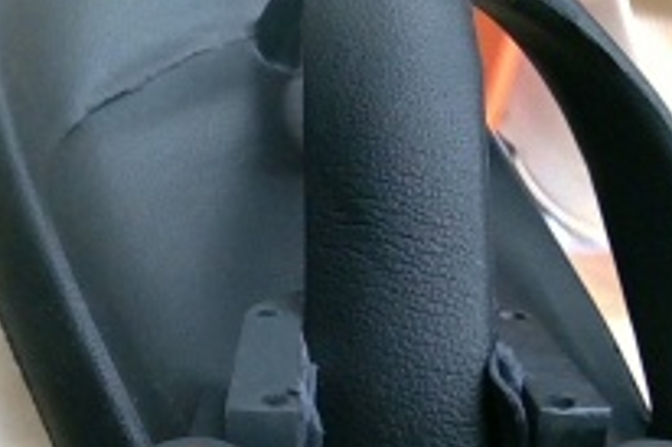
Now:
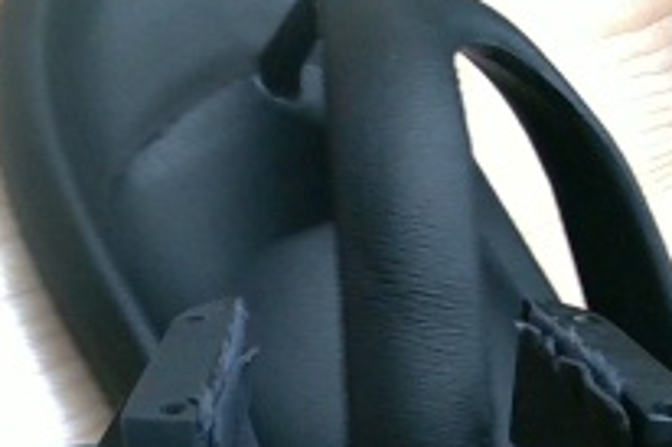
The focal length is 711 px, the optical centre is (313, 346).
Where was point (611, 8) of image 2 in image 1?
out of view
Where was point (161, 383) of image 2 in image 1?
on the gripper
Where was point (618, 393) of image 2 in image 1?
on the gripper
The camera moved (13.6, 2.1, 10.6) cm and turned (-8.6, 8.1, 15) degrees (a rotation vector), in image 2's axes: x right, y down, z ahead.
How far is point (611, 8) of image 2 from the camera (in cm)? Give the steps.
In image 1: out of view, so can't triangulate
Depth by eye ≈ 29.8 cm
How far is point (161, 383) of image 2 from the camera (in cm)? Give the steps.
In image 1: it moves with the camera, so can't triangulate
Depth by eye ≈ 8.1 cm
